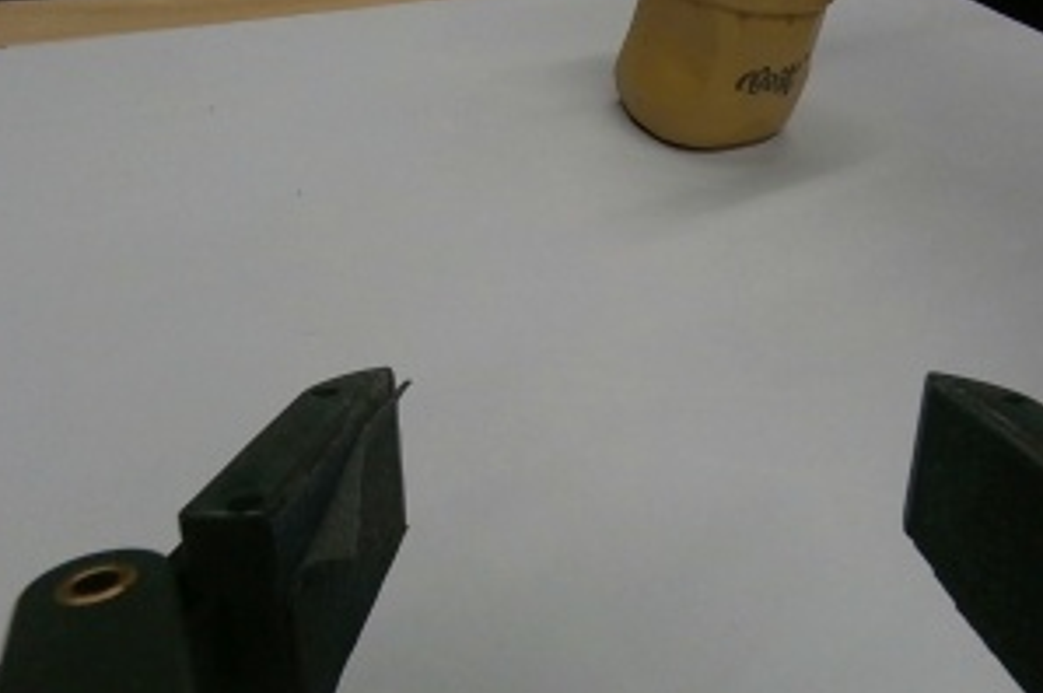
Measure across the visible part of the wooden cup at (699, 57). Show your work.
Real span ~ 8.1 cm
Edge pixels: (617, 57), (810, 57)
Span in pixels = 810 - 617 = 193 px
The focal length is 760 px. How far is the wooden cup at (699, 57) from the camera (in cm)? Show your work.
Depth = focal length * real span / span in pixels = 760 * 8.1 / 193 = 31.9 cm
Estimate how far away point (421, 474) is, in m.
0.20
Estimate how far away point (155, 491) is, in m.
0.18
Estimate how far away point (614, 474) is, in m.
0.21
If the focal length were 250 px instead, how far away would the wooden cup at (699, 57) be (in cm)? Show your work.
Depth = focal length * real span / span in pixels = 250 * 8.1 / 193 = 10.5 cm
